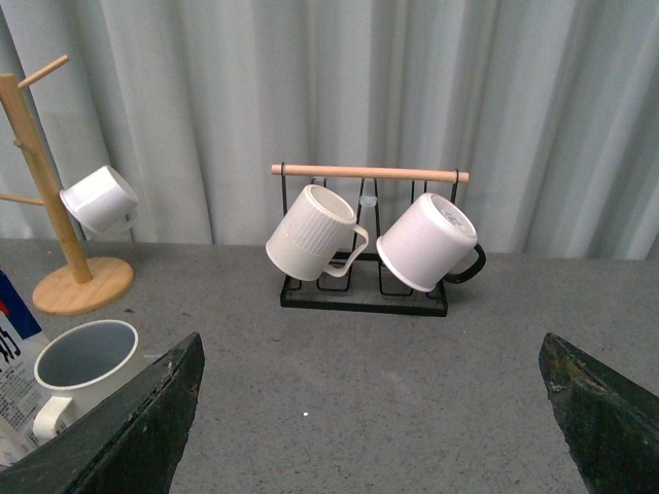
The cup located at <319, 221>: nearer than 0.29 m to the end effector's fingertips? Nope
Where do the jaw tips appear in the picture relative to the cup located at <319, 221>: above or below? Below
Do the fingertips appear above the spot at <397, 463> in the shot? Yep
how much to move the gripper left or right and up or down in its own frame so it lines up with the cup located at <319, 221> Left 0.021 m and down 0.139 m
